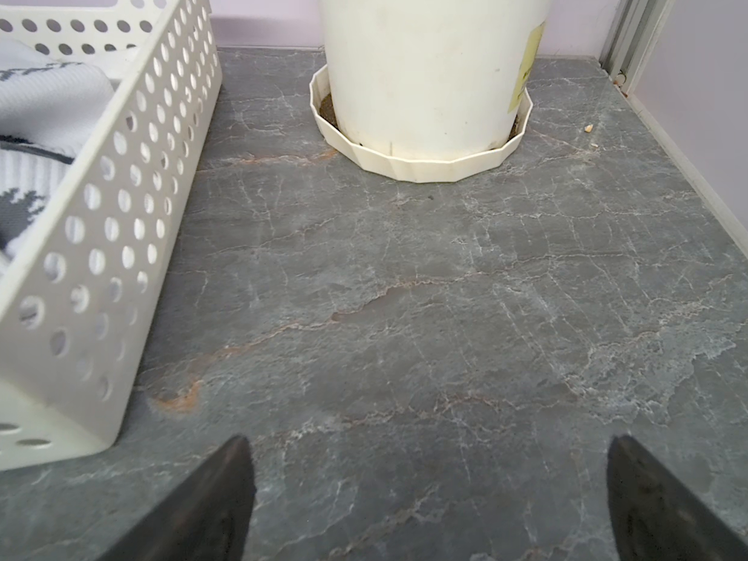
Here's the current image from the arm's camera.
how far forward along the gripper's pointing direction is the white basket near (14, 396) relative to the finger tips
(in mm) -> 20 mm
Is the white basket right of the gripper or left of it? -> left
